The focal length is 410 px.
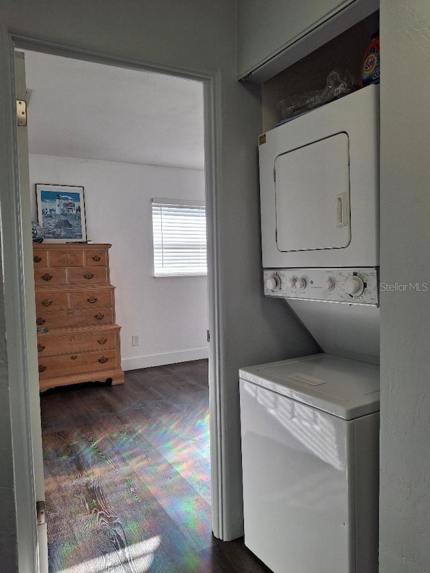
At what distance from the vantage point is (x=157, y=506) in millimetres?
2129

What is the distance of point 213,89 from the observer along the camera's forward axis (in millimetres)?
1744

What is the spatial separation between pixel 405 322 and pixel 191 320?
4.23 meters

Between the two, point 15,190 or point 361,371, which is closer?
point 15,190

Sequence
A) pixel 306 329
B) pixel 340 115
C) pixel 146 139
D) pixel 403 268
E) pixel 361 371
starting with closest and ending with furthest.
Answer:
pixel 403 268 → pixel 340 115 → pixel 361 371 → pixel 306 329 → pixel 146 139

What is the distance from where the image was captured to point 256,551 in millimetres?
1687

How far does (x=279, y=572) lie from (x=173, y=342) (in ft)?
12.1

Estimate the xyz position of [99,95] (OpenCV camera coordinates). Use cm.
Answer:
(-78, -129, 280)

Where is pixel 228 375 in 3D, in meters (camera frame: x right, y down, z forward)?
(0.06, 0.39, 1.81)

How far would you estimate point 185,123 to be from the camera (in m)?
3.39

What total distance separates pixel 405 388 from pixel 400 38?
0.95 m

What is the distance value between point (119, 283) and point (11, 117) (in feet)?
11.4

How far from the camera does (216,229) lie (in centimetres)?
178

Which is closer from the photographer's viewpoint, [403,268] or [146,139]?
[403,268]

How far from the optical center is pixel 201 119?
328 centimetres

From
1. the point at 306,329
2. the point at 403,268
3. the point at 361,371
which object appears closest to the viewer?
the point at 403,268

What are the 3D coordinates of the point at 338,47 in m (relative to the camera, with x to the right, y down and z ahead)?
(0.58, -1.12, 1.95)

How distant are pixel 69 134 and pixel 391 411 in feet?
11.4

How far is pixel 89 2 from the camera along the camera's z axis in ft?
4.86

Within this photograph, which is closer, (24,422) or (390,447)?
(390,447)

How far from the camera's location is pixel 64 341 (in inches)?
160

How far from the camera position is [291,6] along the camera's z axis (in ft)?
4.83

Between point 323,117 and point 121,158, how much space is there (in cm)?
350
